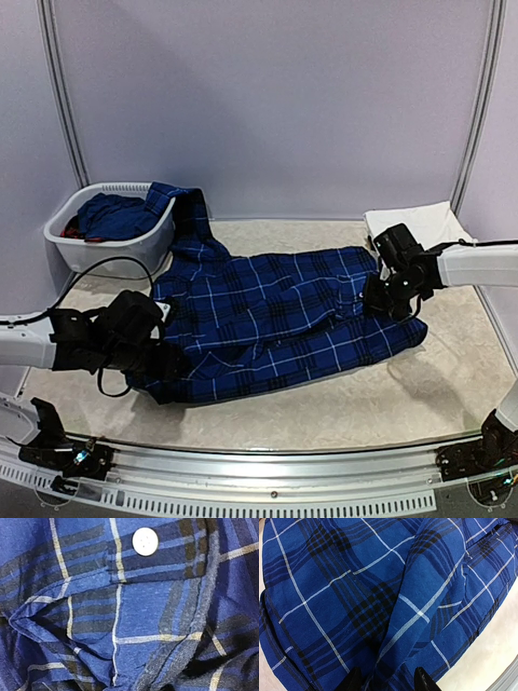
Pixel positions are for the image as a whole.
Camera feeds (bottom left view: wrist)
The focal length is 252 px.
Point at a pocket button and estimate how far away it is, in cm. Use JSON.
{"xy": [145, 540], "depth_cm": 11.3}
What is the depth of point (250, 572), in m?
0.118
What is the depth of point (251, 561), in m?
0.118
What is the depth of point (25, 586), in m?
0.126
